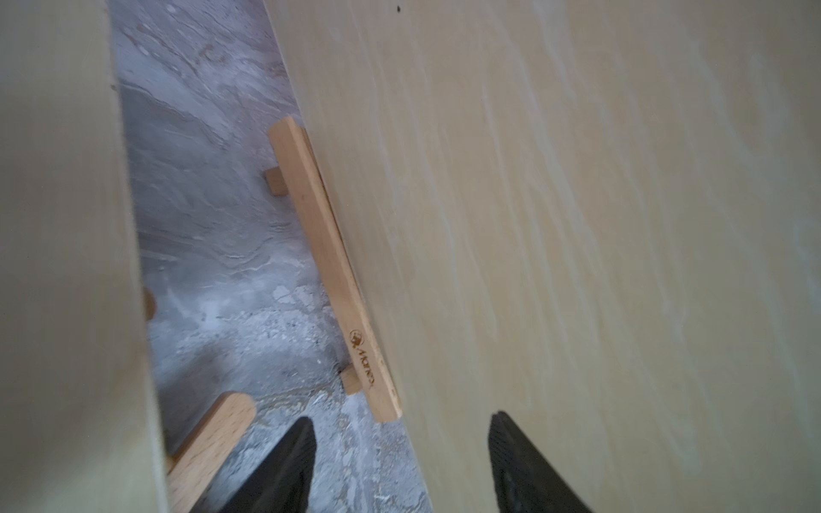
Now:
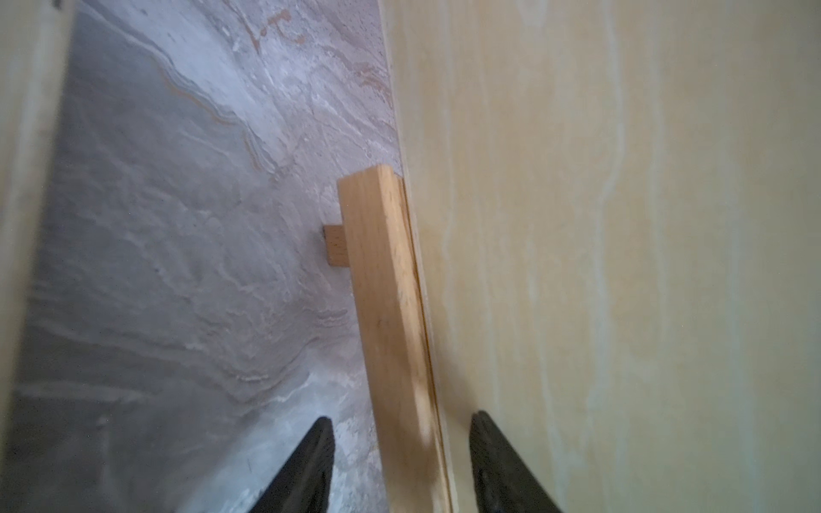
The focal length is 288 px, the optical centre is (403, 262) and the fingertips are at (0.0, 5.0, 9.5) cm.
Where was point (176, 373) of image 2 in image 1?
[192, 250]
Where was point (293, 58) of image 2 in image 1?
[220, 72]
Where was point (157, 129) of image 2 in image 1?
[152, 130]
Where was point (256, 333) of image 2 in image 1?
[231, 233]
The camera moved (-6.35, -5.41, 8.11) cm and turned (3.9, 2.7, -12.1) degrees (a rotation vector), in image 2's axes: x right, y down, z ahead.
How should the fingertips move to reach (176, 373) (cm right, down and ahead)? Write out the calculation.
Same point in image 1: (192, 250)
Lens distortion: small
With the camera's turn undone = (192, 250) rotated by (-3.9, -2.7, 12.1) degrees = (177, 223)
Parallax in y = 223 - 373 = -150 px
Pixels from centre = 223 - 262 = -39 px
Depth = (focal length × move down - pixels from centre × move ahead) / parallax = (288 × (-5.41) - (-39) × 8.11) / (-150) = (-1558.08 - (-316.29)) / (-150) = -1241.79 / (-150) = 8.3 cm
Right of the camera ≈ -6.5 cm
Down from the camera ≈ 3.0 cm
From the fingertips = (right, down, depth) - fingertips = (-6.5, 3.0, 8.3) - (0.0, 5.0, 9.5) = (-6.5, -2.0, -1.2) cm
Between the fingers? no
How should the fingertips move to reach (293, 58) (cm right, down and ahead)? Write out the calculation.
Same point in image 1: (220, 72)
Lens distortion: small, but non-square pixels can throw off triangulation
Depth by eye ≈ 13.1 cm
Right of the camera ≈ -5.0 cm
Down from the camera ≈ -8.7 cm
From the fingertips = (right, down, depth) - fingertips = (-5.0, -8.7, 13.1) - (0.0, 5.0, 9.5) = (-5.0, -13.7, 3.6) cm
Between the fingers? no
